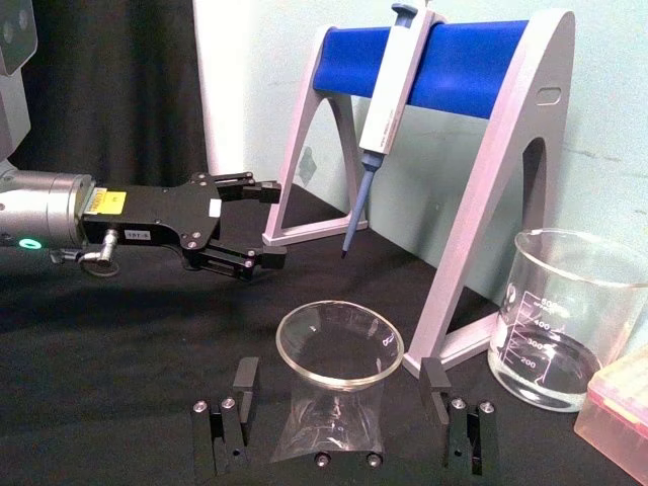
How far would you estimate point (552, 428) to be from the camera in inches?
11.40

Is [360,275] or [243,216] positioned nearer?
[360,275]

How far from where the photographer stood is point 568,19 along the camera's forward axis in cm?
25.0

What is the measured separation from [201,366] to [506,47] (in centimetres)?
33.7

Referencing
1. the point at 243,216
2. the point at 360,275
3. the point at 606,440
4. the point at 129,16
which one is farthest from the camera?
the point at 129,16

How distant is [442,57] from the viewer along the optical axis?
0.323 metres

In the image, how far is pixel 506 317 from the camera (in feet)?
1.023

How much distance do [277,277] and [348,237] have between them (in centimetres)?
11.8

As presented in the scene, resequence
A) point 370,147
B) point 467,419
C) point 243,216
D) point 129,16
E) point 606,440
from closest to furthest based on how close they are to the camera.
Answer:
point 467,419 < point 606,440 < point 370,147 < point 243,216 < point 129,16

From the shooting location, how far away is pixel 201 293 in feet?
1.409

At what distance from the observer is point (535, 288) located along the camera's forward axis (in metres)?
0.281

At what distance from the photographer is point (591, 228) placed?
340 mm

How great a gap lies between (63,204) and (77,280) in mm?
198

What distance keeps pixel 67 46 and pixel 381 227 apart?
722 millimetres

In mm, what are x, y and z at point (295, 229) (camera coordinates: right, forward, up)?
(-37, 566, 20)

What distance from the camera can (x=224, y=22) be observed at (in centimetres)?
90.6

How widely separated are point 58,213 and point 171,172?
75.3 cm

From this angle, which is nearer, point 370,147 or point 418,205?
point 370,147

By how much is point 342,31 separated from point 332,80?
0.171 ft

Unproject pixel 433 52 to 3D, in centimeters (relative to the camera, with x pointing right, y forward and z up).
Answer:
(9.4, 33.0, 15.9)

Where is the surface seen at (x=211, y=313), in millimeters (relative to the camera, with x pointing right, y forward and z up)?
(-110, 398, -70)

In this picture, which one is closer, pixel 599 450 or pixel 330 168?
pixel 599 450

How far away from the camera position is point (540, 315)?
0.283 m
